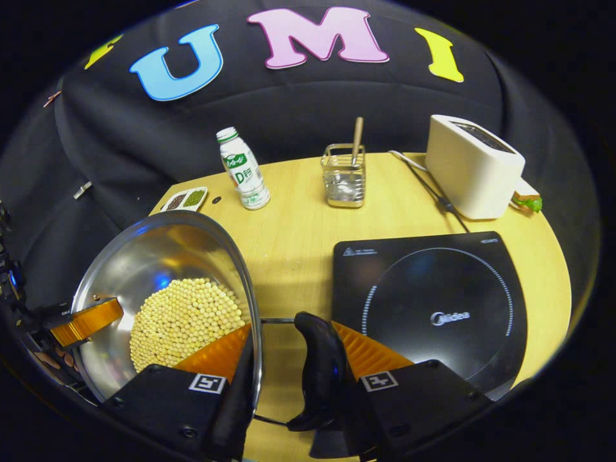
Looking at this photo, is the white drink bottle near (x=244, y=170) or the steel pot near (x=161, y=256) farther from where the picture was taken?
white drink bottle

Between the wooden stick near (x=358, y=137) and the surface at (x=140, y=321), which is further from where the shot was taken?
wooden stick near (x=358, y=137)

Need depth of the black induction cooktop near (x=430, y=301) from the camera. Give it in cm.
19.2

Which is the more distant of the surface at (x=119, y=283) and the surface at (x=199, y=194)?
surface at (x=199, y=194)

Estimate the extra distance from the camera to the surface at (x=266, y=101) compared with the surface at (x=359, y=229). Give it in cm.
15.0

